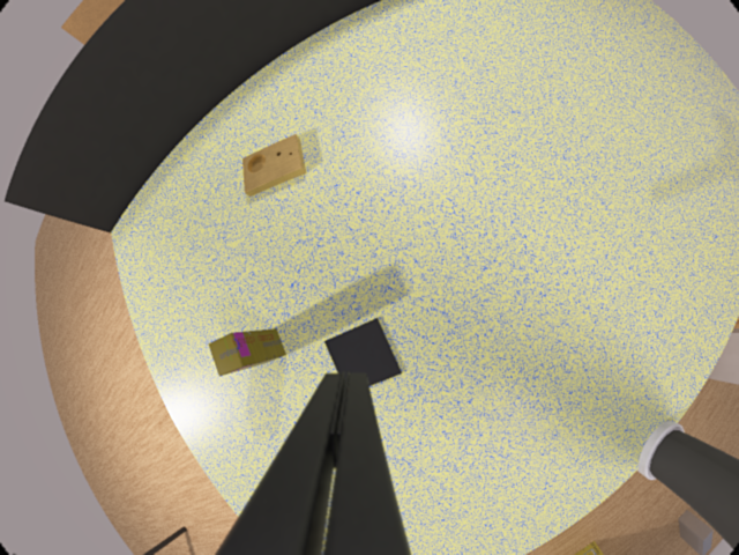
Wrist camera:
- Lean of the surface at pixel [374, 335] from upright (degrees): 90 degrees
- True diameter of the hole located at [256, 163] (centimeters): 3.0 cm
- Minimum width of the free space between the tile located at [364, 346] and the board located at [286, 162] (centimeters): 20.2 cm
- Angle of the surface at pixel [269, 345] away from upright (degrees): 0 degrees
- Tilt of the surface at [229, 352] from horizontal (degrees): 0 degrees
